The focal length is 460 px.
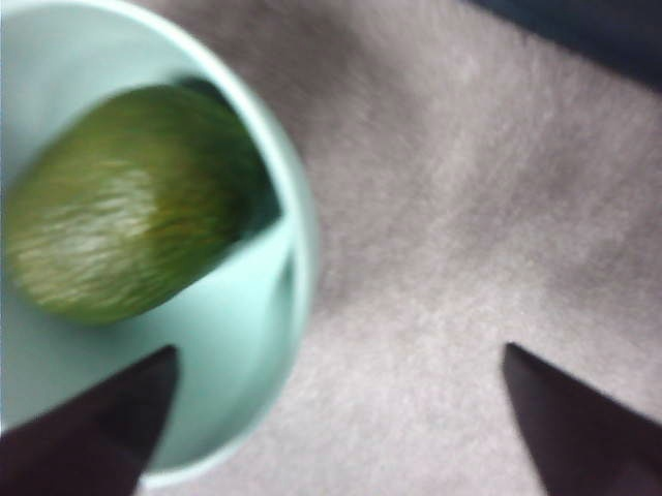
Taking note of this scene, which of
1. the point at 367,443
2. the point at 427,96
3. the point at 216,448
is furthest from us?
the point at 367,443

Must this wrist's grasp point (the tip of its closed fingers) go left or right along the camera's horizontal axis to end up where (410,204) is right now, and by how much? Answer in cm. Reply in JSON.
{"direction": "right", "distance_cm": 2.1}

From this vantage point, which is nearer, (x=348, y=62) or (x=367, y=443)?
(x=348, y=62)

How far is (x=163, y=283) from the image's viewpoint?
0.124m

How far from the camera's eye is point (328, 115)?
0.146 metres

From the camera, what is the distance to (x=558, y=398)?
0.309ft

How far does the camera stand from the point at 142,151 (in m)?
0.112

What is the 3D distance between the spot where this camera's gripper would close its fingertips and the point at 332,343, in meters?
0.040

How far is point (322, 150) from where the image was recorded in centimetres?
14.9

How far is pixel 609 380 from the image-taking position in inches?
5.57

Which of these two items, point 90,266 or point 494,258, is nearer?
point 90,266

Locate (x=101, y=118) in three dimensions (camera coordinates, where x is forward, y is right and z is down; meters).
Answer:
(0.117, -0.059, -0.032)

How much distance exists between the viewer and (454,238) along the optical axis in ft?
0.473

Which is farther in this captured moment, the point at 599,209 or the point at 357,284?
the point at 357,284

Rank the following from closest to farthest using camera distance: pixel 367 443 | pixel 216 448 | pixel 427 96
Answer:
pixel 216 448
pixel 427 96
pixel 367 443

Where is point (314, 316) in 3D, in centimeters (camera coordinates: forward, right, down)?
(16.2, -0.8, 2.4)

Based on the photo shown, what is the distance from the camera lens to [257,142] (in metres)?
0.131

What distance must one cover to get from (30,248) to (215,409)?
6.4 centimetres

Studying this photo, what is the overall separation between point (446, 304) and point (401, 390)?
1.37 inches

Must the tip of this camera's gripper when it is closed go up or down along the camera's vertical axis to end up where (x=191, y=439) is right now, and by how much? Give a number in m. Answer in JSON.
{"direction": "down", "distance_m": 0.022}

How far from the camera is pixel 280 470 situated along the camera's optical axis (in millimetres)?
180

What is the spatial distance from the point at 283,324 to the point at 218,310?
0.094 feet

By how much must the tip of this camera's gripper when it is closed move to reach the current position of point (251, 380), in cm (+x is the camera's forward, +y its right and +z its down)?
(1.3, -2.6, 0.9)

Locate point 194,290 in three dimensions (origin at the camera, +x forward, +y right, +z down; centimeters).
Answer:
(16.6, -5.1, 1.6)

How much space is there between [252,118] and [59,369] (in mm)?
103

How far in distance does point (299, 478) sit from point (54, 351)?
98 millimetres
